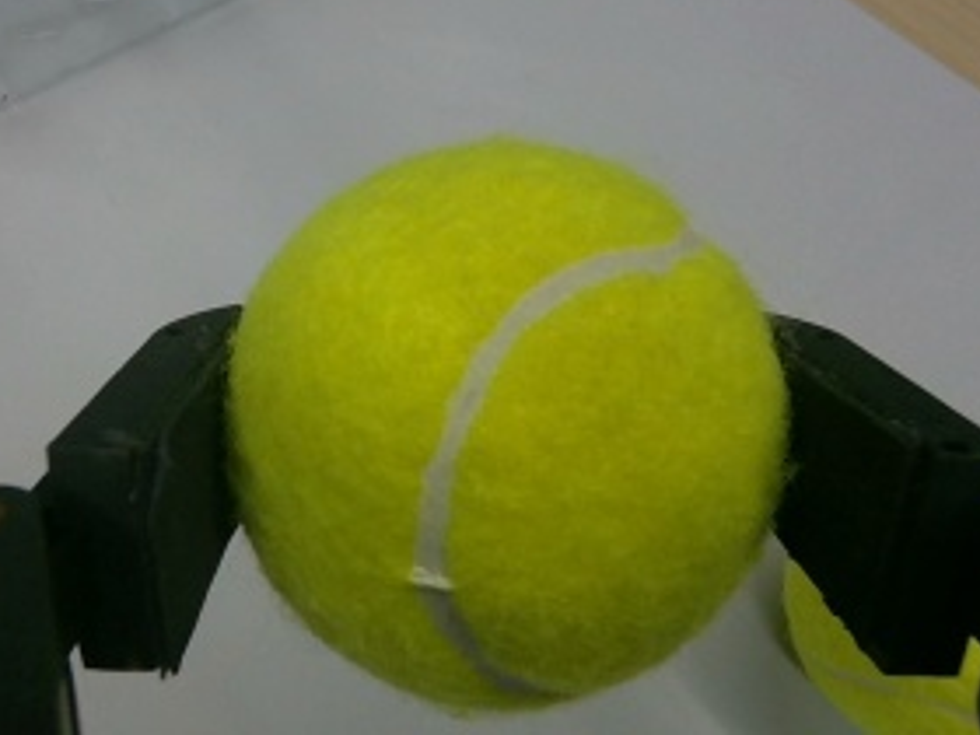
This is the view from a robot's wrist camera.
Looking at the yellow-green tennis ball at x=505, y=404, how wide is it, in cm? 5.8 centimeters
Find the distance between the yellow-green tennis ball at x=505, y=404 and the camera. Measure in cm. 6.9 centimeters
